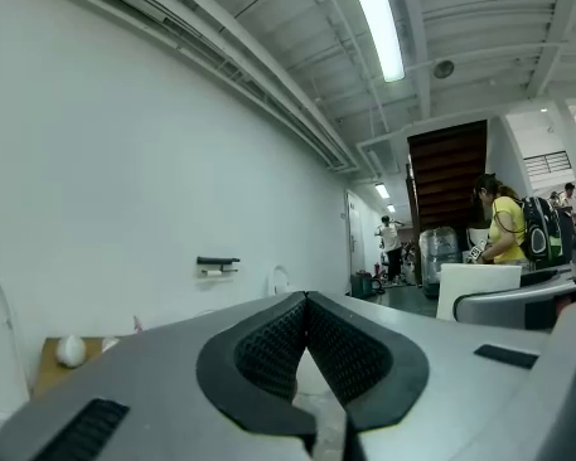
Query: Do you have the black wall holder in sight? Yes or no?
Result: yes
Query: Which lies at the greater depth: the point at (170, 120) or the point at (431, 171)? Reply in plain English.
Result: Ranking the point at (170, 120) and the point at (431, 171) by depth, the farther comes out as the point at (431, 171).
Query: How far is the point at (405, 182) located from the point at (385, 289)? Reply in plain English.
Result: Measured point to point, the point at (405, 182) and the point at (385, 289) are 8.2 ft apart.
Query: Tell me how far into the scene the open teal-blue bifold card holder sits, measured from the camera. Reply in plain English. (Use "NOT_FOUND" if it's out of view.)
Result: NOT_FOUND
